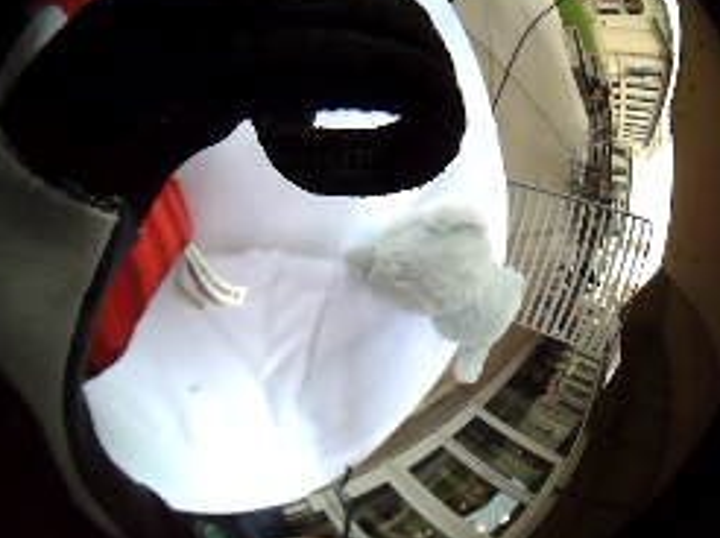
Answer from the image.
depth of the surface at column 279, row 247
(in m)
0.131 m
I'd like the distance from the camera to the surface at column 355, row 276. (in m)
0.168 m
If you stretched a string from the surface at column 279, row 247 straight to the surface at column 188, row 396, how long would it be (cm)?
13.8 cm
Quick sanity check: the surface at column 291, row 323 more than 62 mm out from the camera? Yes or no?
yes
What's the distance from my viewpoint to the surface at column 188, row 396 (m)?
0.126 m
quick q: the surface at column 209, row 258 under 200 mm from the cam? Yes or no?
yes
